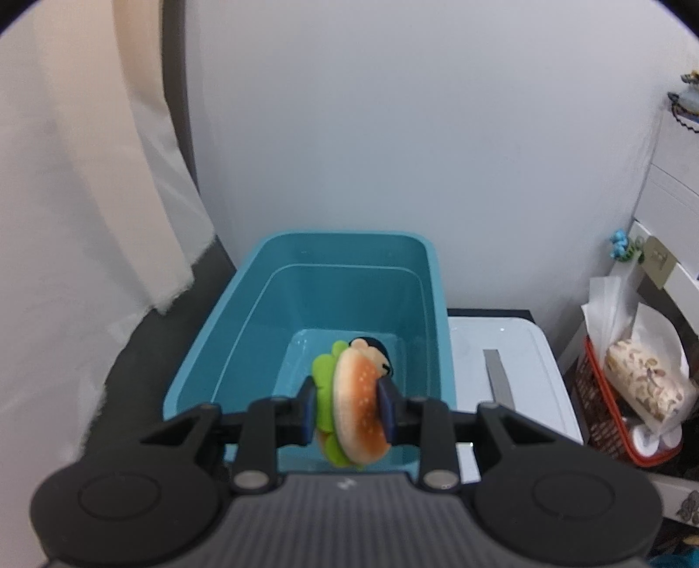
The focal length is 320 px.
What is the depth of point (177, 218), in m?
0.257
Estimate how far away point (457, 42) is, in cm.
24.1
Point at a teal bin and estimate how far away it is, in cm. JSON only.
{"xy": [304, 292], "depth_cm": 41.8}
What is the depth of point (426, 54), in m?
0.258
